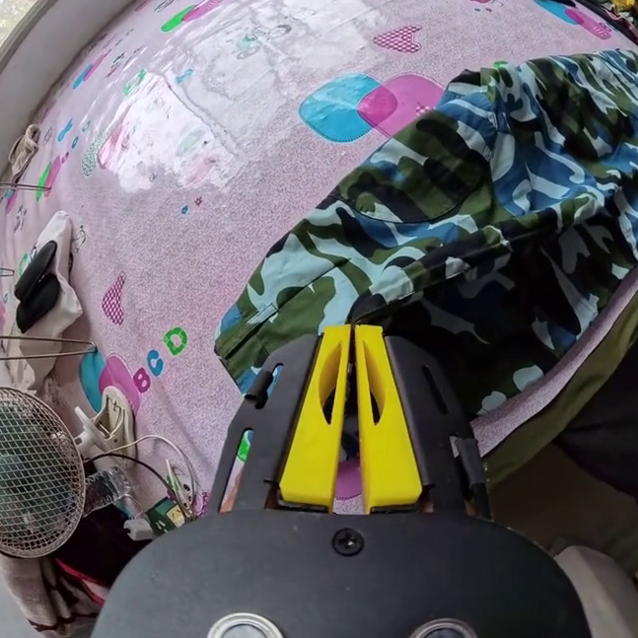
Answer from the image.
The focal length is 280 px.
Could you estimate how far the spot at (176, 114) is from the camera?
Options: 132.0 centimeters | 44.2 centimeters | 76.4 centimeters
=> 44.2 centimeters
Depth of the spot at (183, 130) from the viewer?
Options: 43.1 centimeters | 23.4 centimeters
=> 43.1 centimeters
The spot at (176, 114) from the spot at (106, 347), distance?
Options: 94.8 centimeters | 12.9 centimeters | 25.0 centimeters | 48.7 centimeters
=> 48.7 centimeters
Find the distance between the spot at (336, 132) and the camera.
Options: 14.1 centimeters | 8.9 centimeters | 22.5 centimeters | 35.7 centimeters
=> 35.7 centimeters
